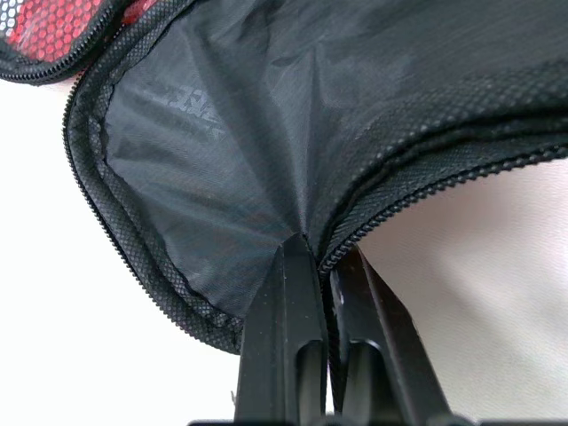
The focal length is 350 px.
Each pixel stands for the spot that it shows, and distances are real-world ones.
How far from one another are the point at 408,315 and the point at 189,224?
72 millimetres

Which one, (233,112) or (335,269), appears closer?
(335,269)

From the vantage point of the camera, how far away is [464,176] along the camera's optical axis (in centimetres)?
6.2

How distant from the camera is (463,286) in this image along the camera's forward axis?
4.64 inches

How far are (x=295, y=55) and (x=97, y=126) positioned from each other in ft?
0.25

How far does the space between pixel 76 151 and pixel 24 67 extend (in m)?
0.05

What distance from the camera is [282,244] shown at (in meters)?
0.08

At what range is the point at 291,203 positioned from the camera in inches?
4.09

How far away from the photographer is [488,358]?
0.12 m

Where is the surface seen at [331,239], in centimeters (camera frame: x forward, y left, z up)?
(7.4, -1.1, -0.6)

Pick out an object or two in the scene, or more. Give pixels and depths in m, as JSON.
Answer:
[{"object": "case", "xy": [293, 124], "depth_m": 0.112}]

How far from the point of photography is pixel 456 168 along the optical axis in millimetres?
62

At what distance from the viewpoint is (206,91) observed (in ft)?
0.40

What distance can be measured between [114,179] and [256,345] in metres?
0.09

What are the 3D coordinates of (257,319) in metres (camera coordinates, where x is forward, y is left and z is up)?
(0.064, 0.004, -0.019)

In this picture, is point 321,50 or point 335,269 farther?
point 321,50

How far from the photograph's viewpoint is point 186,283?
104 mm

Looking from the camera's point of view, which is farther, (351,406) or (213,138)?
(213,138)
